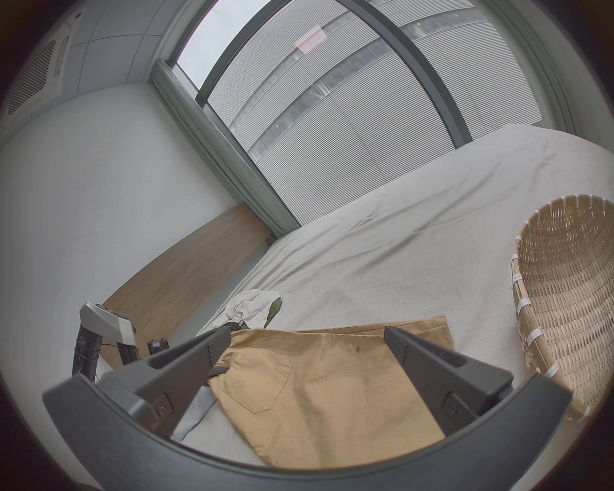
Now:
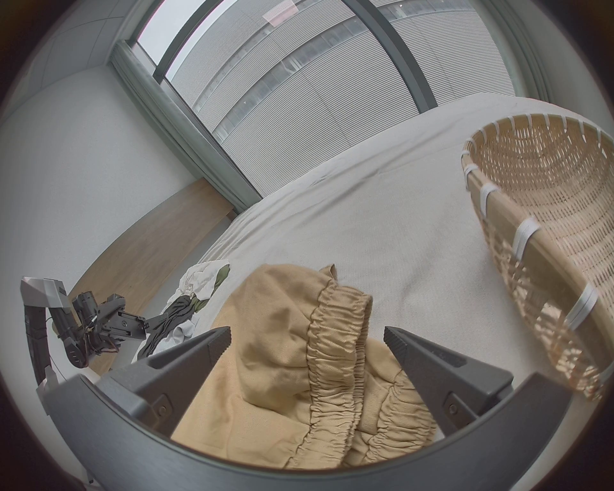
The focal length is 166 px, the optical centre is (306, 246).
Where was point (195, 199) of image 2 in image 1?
[236, 223]
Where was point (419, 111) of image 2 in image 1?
[453, 140]
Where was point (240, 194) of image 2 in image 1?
[278, 219]
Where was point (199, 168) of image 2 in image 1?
[241, 193]
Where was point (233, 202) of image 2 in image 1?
[271, 227]
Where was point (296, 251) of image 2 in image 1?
[359, 299]
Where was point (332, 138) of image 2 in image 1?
[371, 171]
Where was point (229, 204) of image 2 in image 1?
[268, 229]
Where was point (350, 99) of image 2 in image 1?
[389, 133]
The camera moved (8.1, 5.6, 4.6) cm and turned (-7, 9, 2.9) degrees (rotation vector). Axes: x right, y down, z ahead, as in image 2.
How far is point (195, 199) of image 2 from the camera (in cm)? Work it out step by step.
In image 1: (236, 223)
Lens distortion: too large to triangulate
Estimated depth: about 110.9 cm
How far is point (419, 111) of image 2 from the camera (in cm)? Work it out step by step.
In image 1: (453, 140)
Lens distortion: too large to triangulate
Estimated depth: about 69.9 cm
